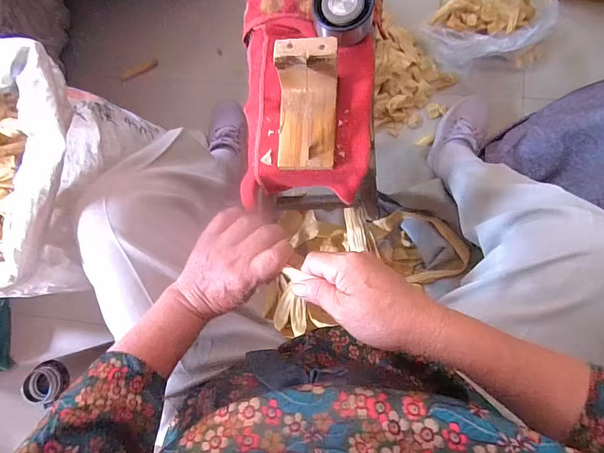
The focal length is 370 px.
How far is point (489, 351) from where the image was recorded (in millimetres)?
270

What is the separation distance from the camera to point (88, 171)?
1.547 feet

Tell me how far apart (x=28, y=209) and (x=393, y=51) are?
2.557 ft

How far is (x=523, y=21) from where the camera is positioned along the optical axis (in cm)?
79.2

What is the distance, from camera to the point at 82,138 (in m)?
0.452

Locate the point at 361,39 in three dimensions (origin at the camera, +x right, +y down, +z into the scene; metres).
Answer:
(0.066, -0.210, 0.417)

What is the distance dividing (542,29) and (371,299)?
77.4 centimetres

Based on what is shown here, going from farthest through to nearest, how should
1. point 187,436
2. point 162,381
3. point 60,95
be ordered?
point 60,95
point 162,381
point 187,436

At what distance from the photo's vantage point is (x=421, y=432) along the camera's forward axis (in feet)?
0.696

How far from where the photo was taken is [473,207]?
587mm

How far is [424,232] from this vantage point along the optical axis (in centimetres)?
76.8

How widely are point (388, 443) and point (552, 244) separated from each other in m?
0.325

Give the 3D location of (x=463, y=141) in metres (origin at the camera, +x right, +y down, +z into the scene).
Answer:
(0.314, -0.166, 0.735)

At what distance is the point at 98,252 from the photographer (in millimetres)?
409

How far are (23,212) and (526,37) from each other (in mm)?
917

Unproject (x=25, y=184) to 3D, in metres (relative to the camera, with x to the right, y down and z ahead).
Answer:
(-0.297, -0.045, 0.387)

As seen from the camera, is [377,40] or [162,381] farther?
[377,40]

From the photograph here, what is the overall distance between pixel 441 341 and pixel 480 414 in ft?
0.212

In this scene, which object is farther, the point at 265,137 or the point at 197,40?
the point at 197,40

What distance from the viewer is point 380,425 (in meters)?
0.216

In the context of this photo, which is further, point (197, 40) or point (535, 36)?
point (197, 40)

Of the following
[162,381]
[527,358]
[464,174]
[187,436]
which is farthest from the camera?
[464,174]

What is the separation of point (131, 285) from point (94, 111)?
27.6 cm
